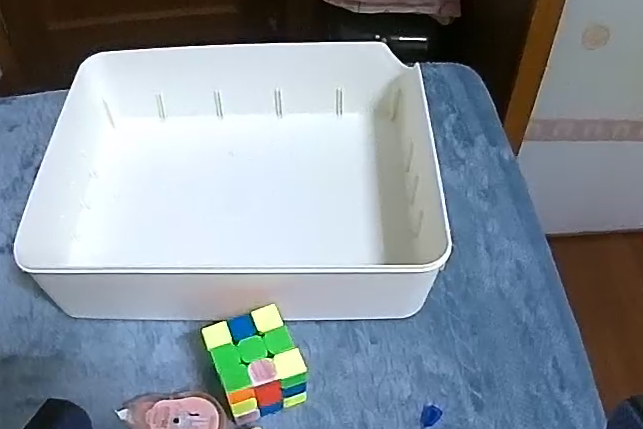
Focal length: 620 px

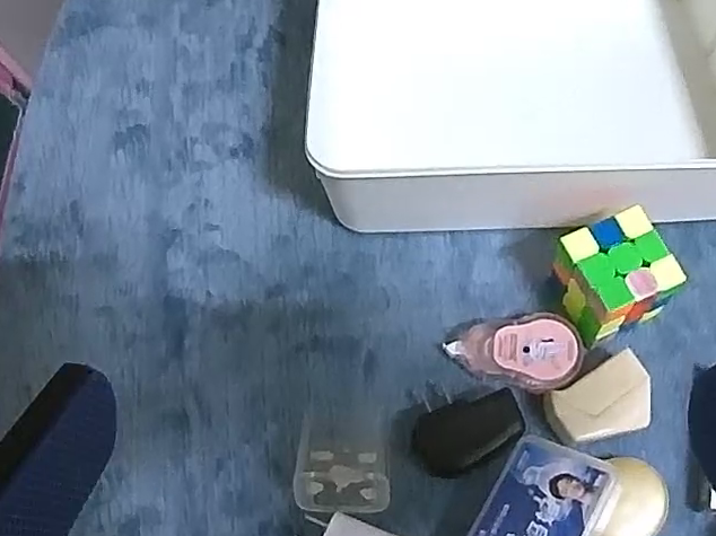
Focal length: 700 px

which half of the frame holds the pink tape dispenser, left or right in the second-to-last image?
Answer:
left
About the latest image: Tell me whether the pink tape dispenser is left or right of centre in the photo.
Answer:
right
